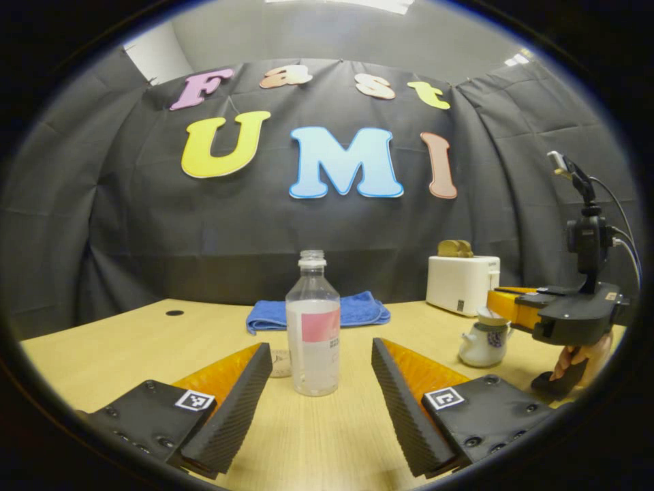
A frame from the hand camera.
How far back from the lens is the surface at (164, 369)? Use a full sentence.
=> Relative to the camera, the surface at (164, 369) sits at a depth of 224 millimeters.
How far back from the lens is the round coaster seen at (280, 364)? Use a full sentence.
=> Relative to the camera, the round coaster seen at (280, 364) sits at a depth of 307 millimeters.
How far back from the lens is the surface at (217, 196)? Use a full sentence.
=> Relative to the camera, the surface at (217, 196) sits at a depth of 643 millimeters.
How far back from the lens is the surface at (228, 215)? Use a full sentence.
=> Relative to the camera, the surface at (228, 215) sits at a depth of 645 millimeters.
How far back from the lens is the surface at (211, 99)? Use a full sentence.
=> Relative to the camera, the surface at (211, 99) sits at a depth of 656 millimeters.
